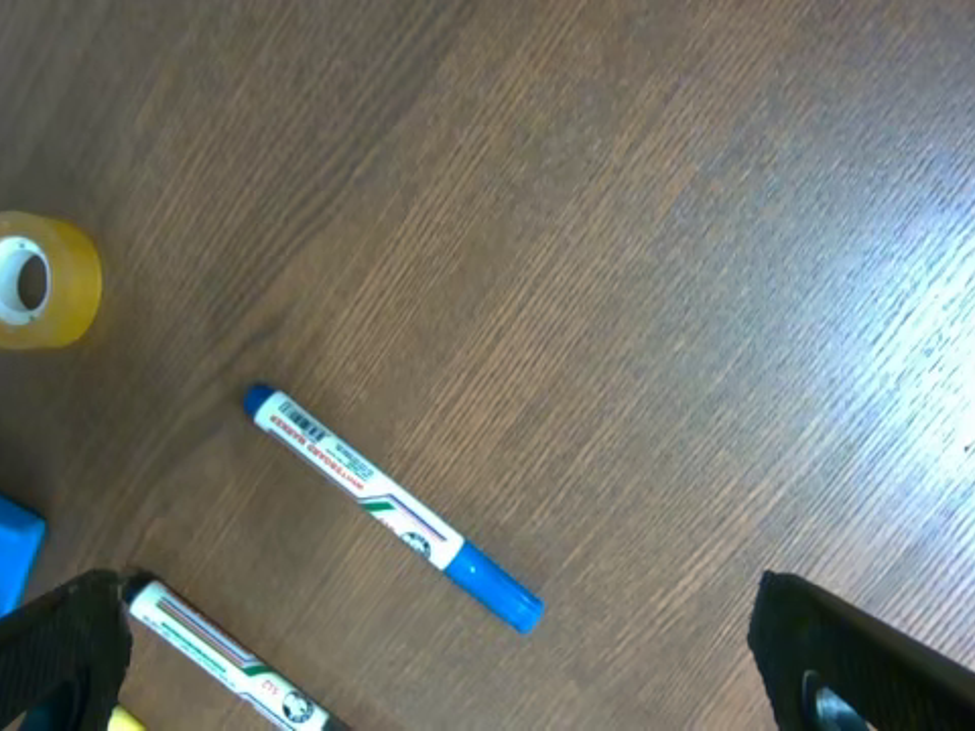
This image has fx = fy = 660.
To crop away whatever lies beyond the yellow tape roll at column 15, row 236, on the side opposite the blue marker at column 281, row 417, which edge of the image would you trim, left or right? Left.
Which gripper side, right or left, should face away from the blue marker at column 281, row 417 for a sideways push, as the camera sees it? Right.
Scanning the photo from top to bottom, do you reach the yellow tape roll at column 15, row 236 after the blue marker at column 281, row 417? No.
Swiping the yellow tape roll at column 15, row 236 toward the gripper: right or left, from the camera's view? Right.
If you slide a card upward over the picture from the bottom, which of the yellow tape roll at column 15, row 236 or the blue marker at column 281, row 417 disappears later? The yellow tape roll.
